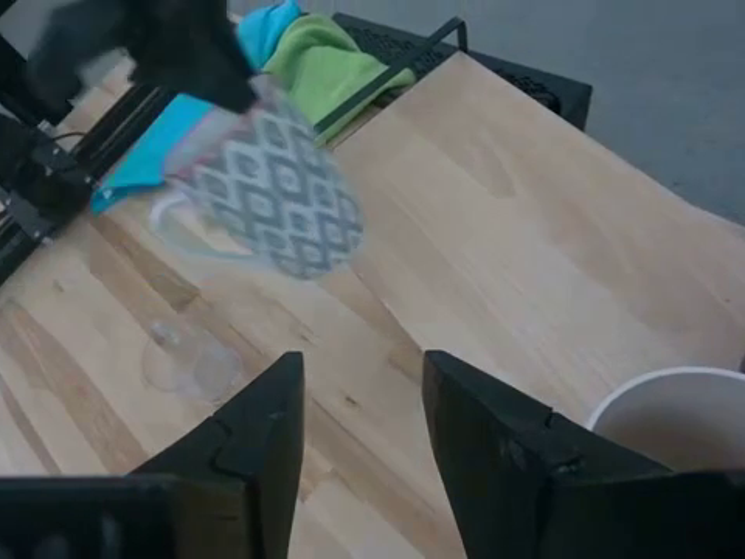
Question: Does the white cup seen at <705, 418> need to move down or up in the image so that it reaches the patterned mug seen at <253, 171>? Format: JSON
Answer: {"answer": "up"}

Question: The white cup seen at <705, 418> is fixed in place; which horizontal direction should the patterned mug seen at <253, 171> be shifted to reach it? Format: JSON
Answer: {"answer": "right"}

